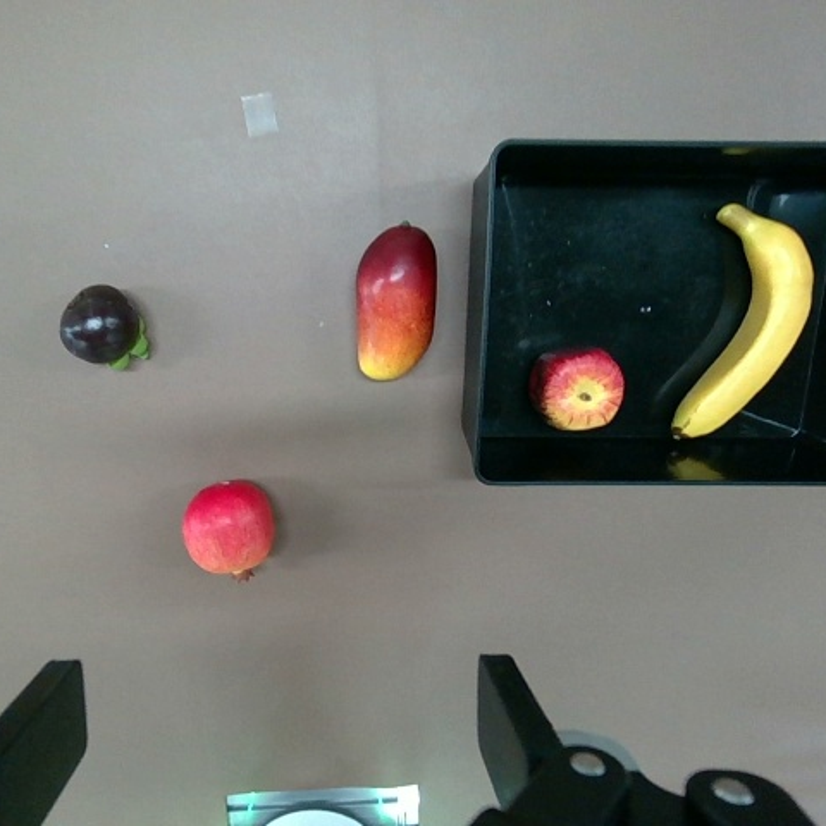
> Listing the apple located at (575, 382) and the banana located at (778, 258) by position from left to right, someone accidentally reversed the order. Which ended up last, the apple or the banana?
the apple
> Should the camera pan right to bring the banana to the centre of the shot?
yes
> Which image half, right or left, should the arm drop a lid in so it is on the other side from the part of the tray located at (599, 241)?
left
